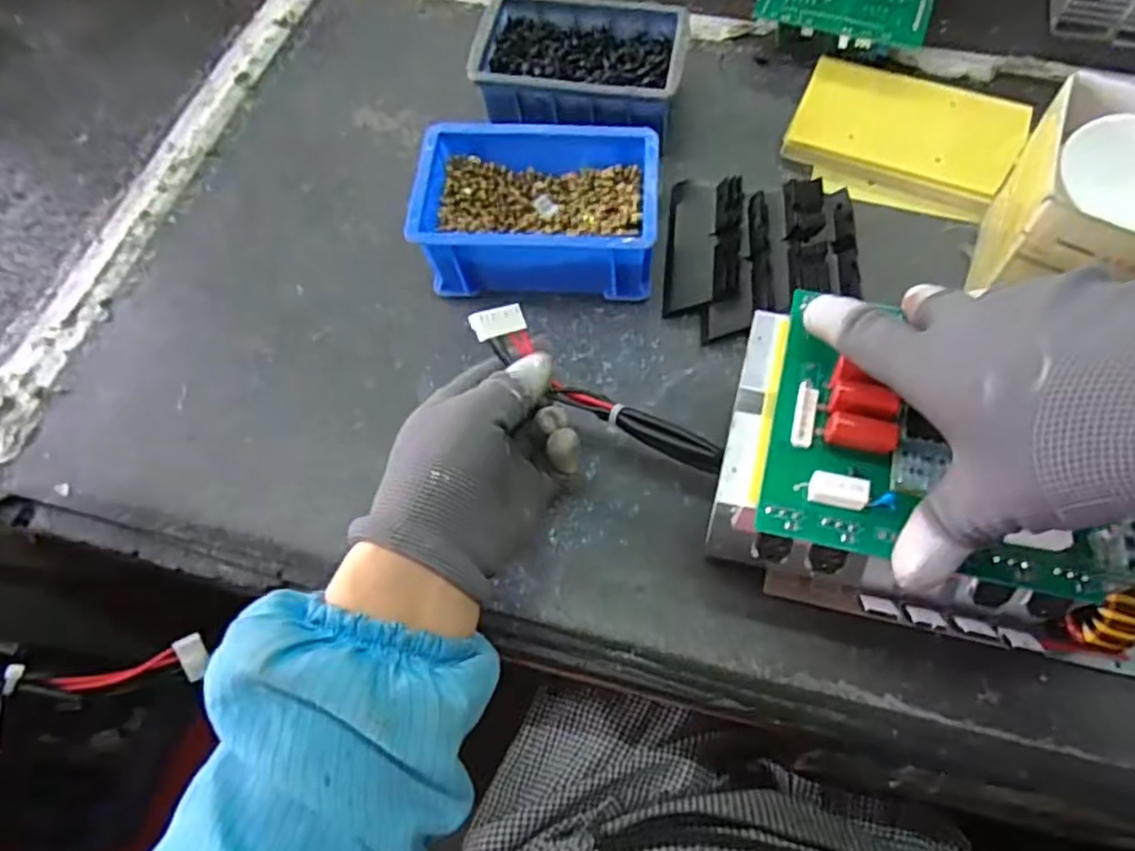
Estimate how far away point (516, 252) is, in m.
0.402
